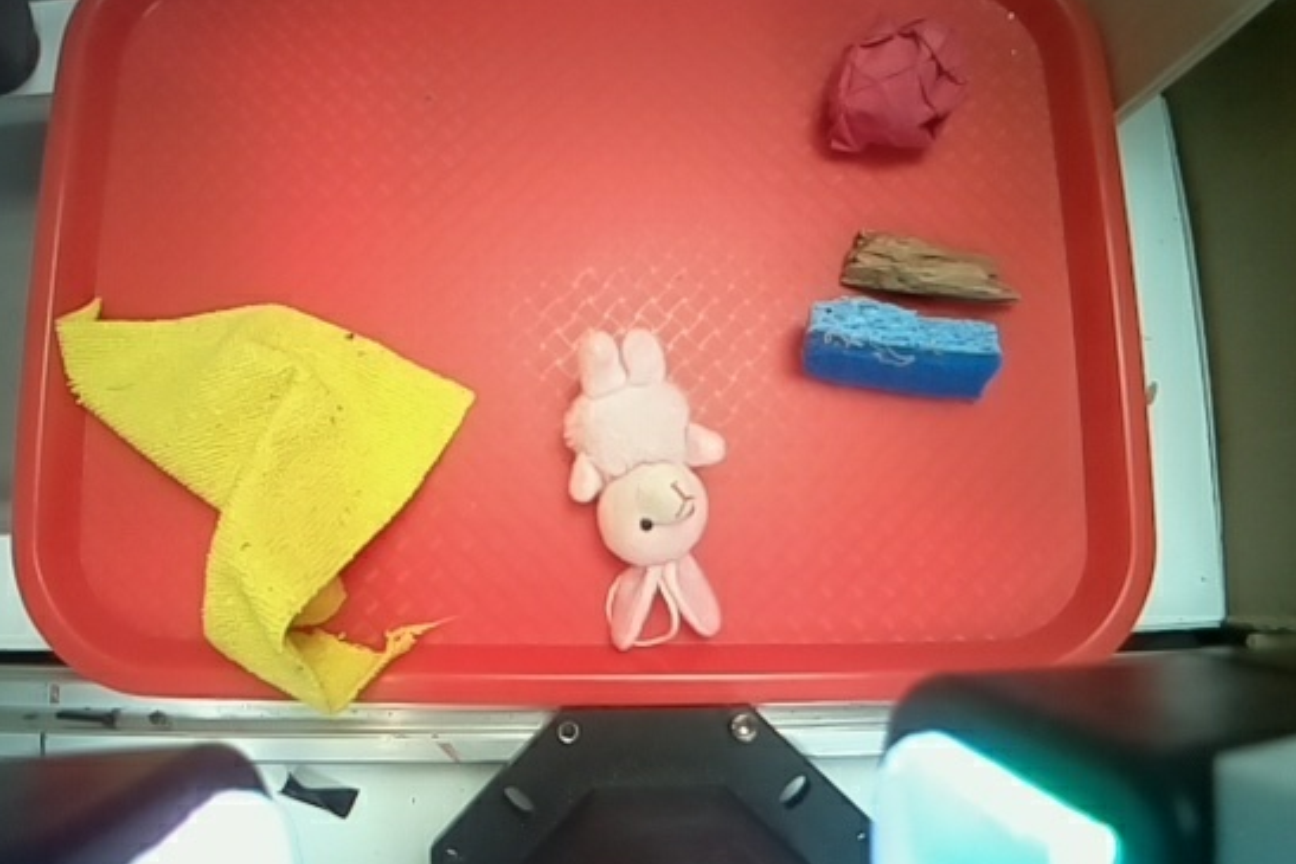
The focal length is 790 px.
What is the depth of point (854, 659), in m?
0.278
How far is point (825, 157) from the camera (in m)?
0.301
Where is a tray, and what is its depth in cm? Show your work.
Location: (586, 673)
Endpoints: (29, 306), (1133, 306)
Apparent size = 1133 - 29 = 1104 px
Actual size ≈ 40.9 cm
Distance = focal length × actual size / apparent size = 790 × 40.9 / 1104 = 29.3 cm
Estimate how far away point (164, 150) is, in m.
0.290
